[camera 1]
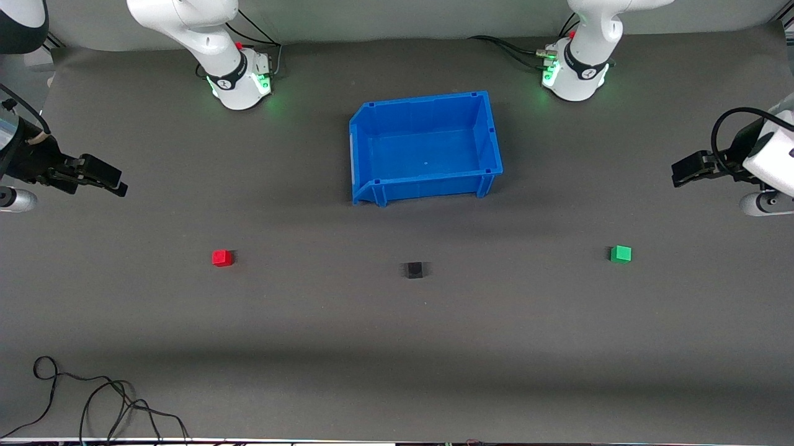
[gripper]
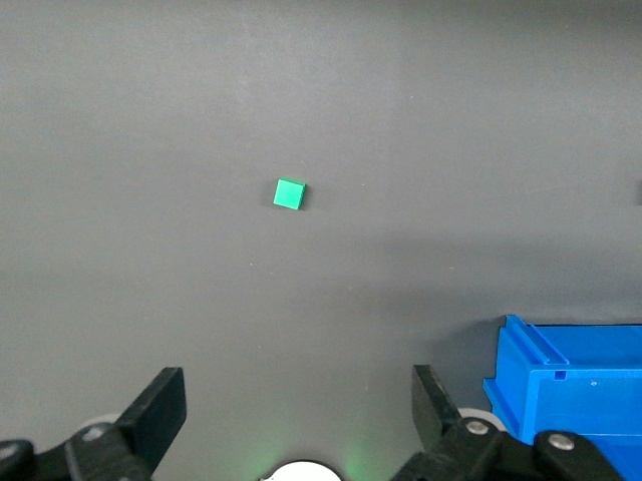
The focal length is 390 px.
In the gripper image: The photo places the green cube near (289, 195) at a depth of 21.8 inches.
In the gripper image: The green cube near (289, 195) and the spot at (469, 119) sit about 10.7 inches from each other.
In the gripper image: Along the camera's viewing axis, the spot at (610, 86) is 20.2 inches out.
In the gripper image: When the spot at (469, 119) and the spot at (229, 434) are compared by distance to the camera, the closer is the spot at (469, 119).
